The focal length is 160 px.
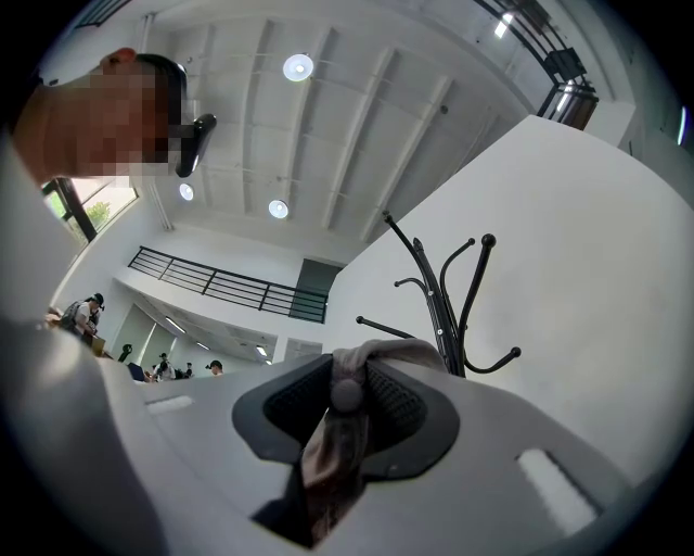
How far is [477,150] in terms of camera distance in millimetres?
2999

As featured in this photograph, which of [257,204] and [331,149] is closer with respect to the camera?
[331,149]

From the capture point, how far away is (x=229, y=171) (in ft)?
12.56

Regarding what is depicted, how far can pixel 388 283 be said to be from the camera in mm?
1283

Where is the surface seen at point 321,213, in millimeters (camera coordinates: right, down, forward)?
(-938, -2125, 5255)

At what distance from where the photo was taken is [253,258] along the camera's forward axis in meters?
4.50

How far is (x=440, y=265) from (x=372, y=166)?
4.48 meters

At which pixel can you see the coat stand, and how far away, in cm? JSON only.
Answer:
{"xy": [439, 308], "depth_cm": 32.9}

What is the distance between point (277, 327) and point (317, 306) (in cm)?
115.5

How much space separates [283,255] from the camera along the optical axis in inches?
194.48

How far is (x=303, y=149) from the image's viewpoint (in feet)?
12.05

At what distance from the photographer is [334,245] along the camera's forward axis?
19.038ft

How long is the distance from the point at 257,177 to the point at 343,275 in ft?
13.24

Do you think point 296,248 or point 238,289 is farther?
point 296,248

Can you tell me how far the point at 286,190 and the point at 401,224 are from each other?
4.52 m

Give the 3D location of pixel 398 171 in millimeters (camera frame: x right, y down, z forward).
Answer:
(1350, -2908, 3960)

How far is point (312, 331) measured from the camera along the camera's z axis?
360.6cm
